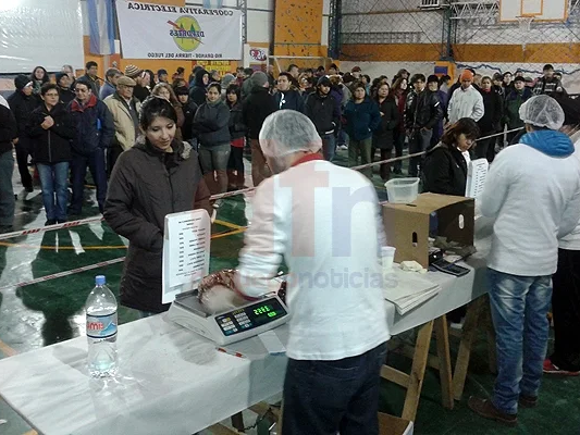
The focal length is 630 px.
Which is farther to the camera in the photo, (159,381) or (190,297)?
(190,297)

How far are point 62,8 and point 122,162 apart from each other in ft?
37.1

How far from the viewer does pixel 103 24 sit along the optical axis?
518 inches

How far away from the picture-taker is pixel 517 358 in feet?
10.0

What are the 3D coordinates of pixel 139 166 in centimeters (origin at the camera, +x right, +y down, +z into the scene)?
(-63, -21, 264)

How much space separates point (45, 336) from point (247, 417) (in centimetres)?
167

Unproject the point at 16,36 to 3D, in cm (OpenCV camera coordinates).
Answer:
(-515, -342, 1194)

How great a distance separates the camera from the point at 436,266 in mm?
3090

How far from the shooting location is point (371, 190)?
190 centimetres

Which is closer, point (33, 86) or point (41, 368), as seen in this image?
point (41, 368)

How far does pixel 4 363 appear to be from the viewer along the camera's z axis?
206 centimetres

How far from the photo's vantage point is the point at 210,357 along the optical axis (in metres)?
2.15

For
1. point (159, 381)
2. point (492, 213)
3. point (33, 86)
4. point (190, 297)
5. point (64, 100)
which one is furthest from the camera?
point (33, 86)

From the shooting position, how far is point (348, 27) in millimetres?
19705

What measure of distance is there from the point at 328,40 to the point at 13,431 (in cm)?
1823

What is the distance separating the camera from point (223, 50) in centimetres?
1575

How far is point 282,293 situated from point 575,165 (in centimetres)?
147

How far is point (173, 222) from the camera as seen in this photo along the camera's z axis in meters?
2.14

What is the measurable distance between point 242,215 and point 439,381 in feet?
12.7

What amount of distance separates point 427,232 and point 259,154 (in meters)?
4.84

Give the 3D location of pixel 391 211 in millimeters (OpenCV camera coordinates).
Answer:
(483, -29, 3010)

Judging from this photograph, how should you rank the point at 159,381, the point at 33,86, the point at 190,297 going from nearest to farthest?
the point at 159,381 < the point at 190,297 < the point at 33,86

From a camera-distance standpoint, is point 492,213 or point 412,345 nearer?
point 492,213
